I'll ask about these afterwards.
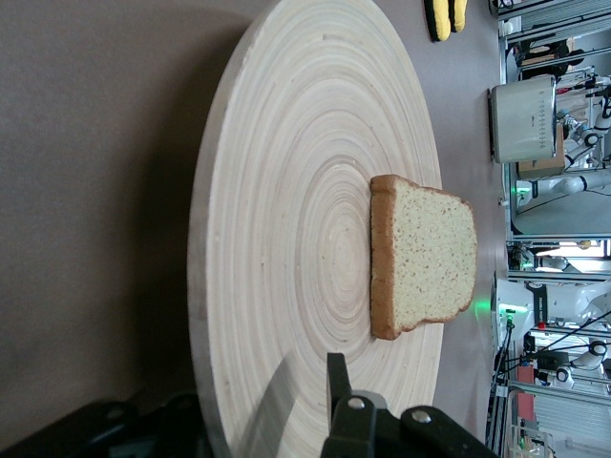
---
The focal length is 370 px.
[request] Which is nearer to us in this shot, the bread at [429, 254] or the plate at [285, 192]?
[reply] the plate
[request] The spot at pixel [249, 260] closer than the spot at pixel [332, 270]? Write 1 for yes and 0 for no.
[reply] 1
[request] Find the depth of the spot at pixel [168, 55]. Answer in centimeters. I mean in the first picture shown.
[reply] 13.7 centimeters
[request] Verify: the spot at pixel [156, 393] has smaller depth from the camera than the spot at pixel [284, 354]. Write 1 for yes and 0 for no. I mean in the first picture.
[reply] 1
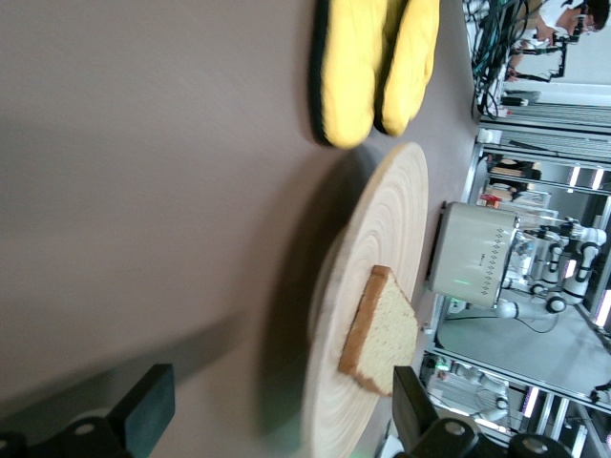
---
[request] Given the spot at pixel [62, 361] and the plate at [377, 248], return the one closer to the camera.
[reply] the spot at pixel [62, 361]
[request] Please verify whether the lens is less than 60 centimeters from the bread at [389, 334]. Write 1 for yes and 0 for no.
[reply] 1
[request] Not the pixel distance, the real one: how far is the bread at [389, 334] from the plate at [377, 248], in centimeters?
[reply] 8.9 centimeters
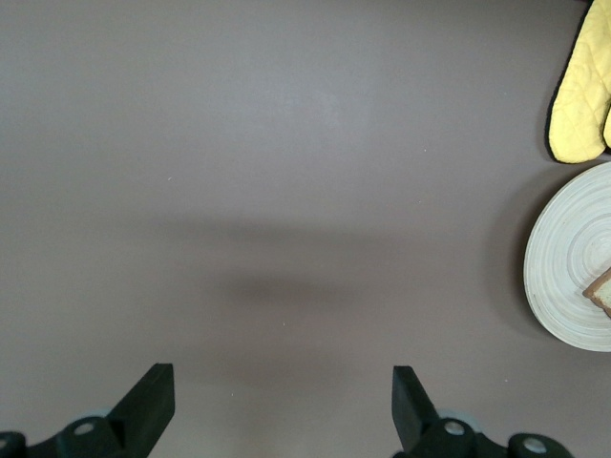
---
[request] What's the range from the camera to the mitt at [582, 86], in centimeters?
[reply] 50.9 centimeters
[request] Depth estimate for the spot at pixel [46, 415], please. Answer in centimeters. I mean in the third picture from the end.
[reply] 10.0 centimeters
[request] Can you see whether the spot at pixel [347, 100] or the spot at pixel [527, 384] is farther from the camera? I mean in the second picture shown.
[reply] the spot at pixel [527, 384]
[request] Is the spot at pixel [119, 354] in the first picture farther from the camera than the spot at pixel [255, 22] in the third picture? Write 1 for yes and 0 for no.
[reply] 0
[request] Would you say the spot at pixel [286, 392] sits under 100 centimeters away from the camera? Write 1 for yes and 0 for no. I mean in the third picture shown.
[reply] 1
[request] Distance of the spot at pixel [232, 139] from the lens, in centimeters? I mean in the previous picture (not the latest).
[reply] 16.5 centimeters
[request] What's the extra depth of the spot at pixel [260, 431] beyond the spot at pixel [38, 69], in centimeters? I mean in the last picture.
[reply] 12.5 centimeters
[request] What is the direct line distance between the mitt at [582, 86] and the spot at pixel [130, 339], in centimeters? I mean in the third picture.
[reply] 75.9 centimeters
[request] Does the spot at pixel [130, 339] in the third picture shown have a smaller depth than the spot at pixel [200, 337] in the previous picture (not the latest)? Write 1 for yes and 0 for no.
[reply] 0
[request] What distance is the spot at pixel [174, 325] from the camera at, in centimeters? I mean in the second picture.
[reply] 15.7 centimeters
